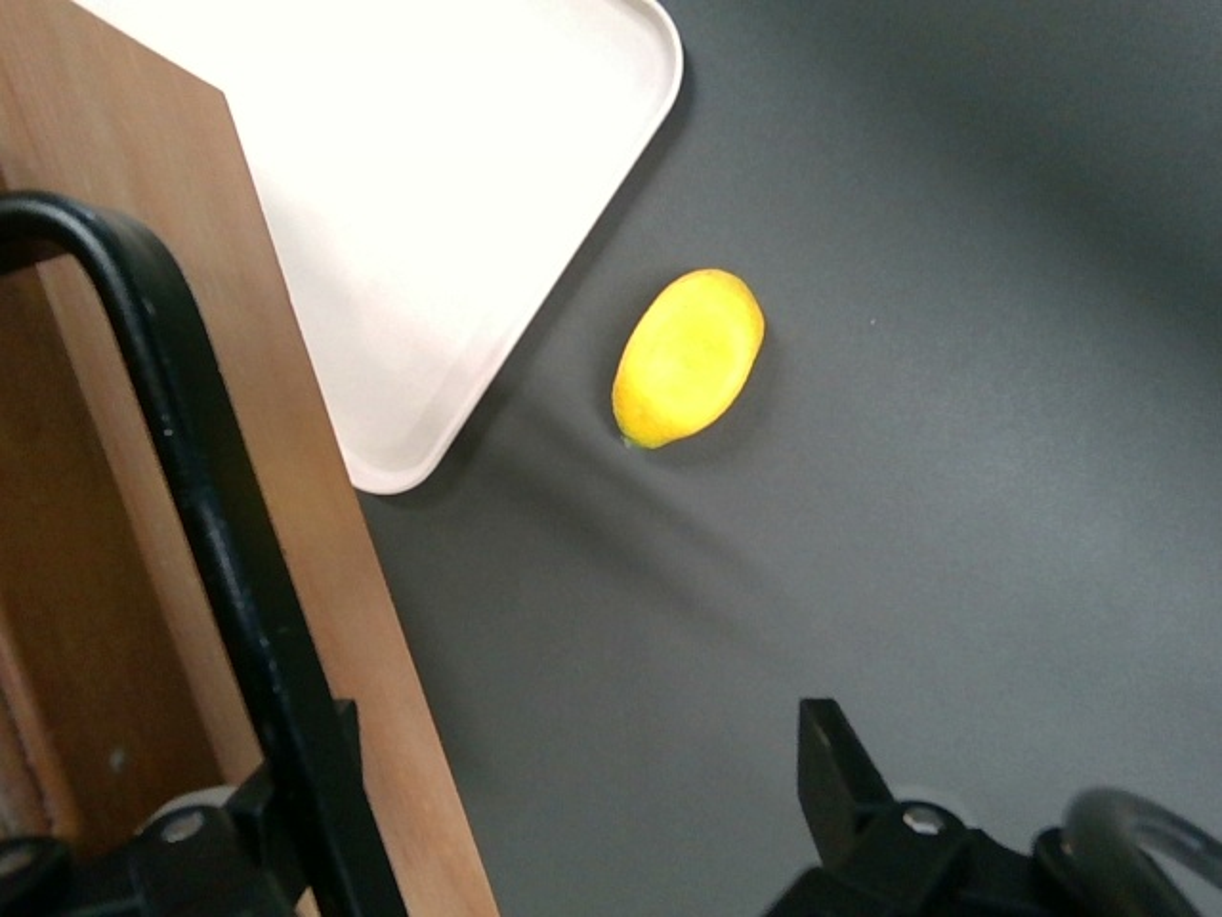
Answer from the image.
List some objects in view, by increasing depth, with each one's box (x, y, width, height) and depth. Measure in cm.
1. wooden box: [0, 0, 496, 917], 12.8 cm
2. yellow lemon: [613, 269, 153, 180], 31.9 cm
3. white tray: [78, 0, 604, 493], 35.7 cm

